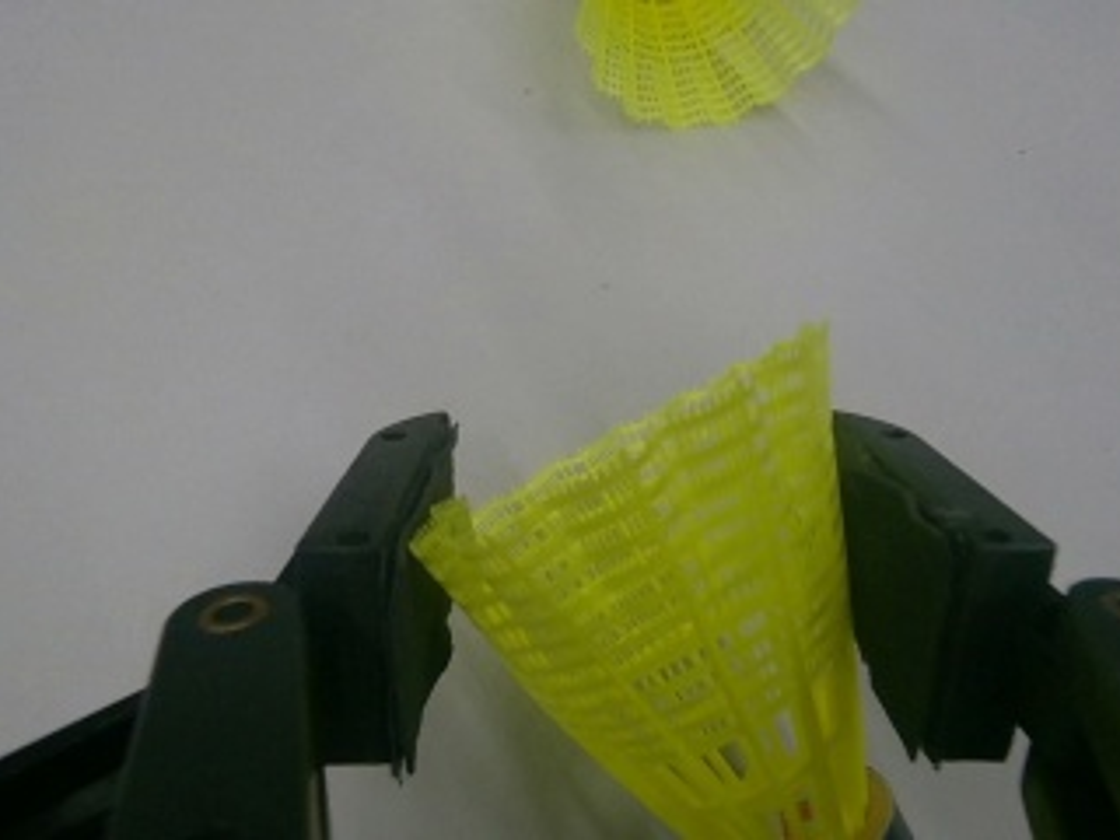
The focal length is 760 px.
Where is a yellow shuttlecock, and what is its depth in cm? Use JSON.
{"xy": [698, 61], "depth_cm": 18.6}
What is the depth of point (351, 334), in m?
0.146
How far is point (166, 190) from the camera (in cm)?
15.9
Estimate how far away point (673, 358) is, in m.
0.149
